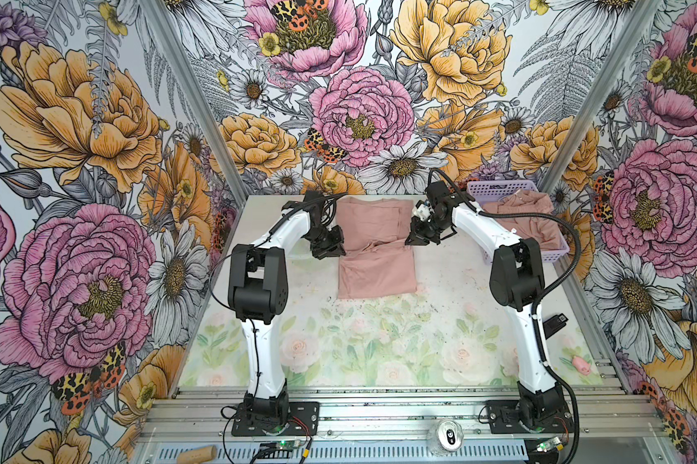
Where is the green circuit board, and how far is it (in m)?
(285, 445), 0.719 m
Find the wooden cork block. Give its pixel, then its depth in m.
(210, 451), 0.694 m
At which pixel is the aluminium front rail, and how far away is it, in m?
(406, 418), 0.771 m
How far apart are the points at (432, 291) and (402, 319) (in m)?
0.133
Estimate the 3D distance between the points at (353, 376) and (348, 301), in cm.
21.5
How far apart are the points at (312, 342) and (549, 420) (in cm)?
60.3
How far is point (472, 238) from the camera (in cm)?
72.3
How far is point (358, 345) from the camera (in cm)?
87.4
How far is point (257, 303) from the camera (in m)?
0.565
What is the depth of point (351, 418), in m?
0.770
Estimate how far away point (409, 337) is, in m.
0.889
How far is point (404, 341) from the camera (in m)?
0.878
